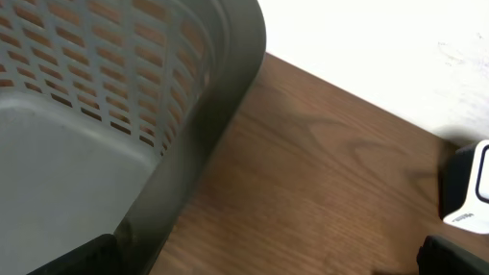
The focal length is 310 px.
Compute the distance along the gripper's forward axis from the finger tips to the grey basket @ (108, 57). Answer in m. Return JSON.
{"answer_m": 0.193}
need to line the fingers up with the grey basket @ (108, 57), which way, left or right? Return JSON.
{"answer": "left"}
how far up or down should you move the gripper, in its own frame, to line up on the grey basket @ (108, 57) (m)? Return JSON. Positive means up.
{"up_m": 0.023}
